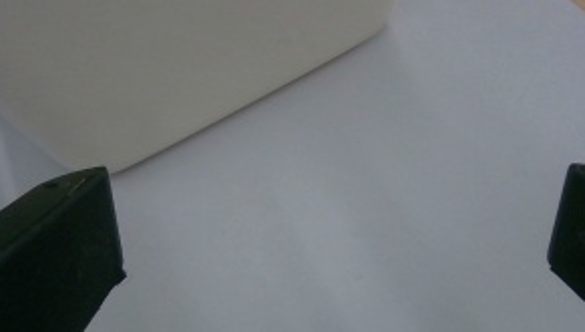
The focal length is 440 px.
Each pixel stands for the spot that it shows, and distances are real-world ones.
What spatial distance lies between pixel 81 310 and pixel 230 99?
0.20m

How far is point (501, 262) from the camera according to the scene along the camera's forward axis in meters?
0.23

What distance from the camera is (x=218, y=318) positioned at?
0.23 meters

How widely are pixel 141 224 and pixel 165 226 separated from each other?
0.01 metres

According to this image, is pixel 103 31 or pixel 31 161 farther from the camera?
pixel 31 161

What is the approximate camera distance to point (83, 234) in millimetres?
77

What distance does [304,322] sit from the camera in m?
0.23

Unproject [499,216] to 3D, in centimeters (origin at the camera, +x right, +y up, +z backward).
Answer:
(11.9, -2.9, -24.7)

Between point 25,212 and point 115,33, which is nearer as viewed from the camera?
point 25,212

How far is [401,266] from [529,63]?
177 mm

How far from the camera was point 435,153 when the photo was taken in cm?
27.1

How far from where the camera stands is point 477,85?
29.5cm

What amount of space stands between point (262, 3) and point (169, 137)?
9.8 centimetres

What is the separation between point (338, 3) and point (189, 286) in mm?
182

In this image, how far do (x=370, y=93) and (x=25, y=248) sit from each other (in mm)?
259

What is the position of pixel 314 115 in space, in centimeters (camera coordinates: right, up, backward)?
(1.5, 3.3, -29.1)

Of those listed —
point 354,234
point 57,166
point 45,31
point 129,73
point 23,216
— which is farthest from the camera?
point 57,166

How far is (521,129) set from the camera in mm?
276

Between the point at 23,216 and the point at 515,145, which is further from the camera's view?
the point at 515,145

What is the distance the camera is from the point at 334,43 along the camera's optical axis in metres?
0.29

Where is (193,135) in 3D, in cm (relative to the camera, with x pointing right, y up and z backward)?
(-6.4, 1.9, -28.8)

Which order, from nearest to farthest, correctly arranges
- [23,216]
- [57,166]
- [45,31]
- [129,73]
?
1. [23,216]
2. [45,31]
3. [129,73]
4. [57,166]

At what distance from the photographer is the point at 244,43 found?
0.779 feet
